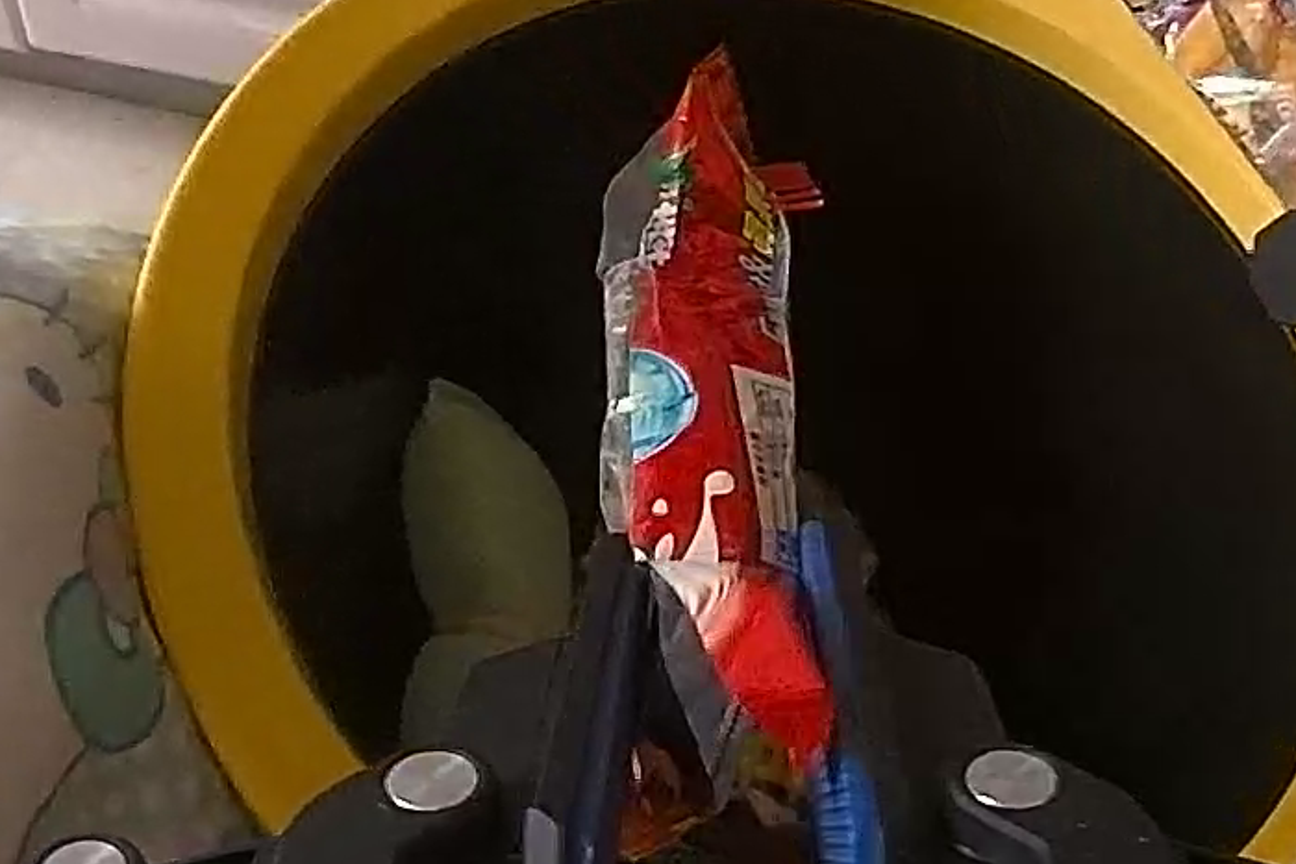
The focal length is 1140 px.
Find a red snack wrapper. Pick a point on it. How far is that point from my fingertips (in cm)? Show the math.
Where the fingertips would meet: at (711, 593), depth ≈ 13.1 cm
Red snack wrapper: at (698, 433), depth ≈ 12.5 cm
Forward = object depth − fingertip depth = 12.5 − 13.1 = -0.6 cm
Right of the fingertips ≈ -0.1 cm
Down from the fingertips ≈ -2.0 cm
Straight-line distance = √(forward² + right² + down²) = √((-0.6)² + (-0.1)² + (-2.0)²) = 2.1 cm
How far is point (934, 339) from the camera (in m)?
0.36
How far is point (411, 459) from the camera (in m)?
0.32
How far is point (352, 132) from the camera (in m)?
0.23
